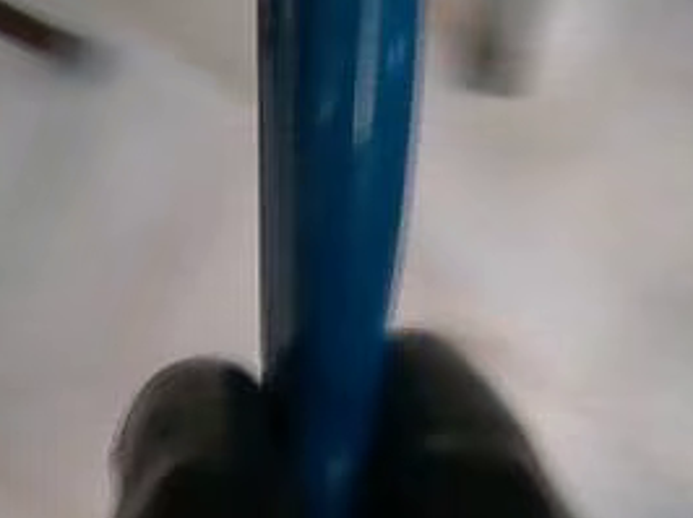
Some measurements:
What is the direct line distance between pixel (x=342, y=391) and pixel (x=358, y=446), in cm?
0.4 centimetres
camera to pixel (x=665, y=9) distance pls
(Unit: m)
0.767 metres
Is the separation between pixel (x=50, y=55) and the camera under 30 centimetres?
No
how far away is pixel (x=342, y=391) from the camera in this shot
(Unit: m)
0.076 metres
